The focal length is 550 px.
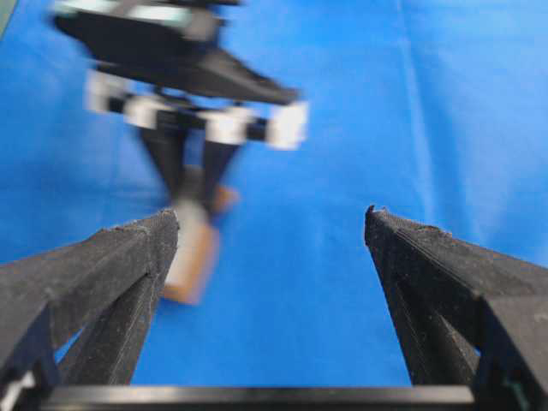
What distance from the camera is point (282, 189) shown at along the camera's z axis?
43.9 centimetres

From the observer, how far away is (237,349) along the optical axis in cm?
37.1

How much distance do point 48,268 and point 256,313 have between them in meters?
0.285

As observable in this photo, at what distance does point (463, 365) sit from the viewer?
12.3 centimetres

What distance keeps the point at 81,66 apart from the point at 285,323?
13.49 inches

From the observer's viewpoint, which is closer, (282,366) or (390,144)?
(282,366)

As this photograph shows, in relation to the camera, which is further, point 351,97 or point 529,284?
point 351,97

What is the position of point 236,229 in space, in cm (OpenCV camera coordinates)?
(-2.2, 2.2, 42.3)

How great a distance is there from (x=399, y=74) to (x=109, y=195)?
0.280m

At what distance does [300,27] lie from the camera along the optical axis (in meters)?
0.549

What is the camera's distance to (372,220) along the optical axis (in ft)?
0.521

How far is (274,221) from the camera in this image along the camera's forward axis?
0.424m

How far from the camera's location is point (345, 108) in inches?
18.93

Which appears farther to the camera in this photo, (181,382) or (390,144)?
(390,144)

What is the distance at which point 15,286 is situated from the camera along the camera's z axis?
0.323ft

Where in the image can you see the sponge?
[193, 253]

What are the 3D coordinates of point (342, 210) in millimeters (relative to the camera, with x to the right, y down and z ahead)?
(61, 7, 423)

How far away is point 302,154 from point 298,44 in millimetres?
140
